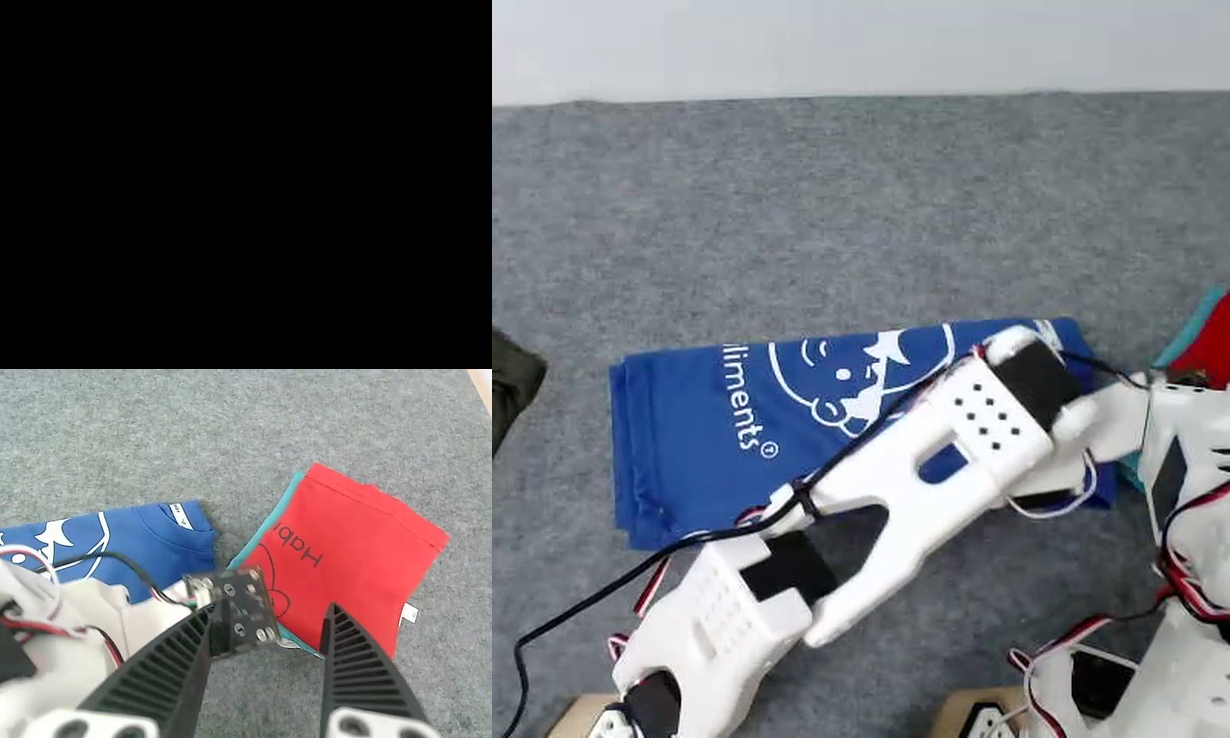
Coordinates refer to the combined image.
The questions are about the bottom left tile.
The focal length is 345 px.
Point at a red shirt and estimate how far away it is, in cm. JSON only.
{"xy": [354, 562], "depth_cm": 32.0}
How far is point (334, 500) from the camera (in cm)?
34.2
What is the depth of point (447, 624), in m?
0.368
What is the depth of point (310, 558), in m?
0.328
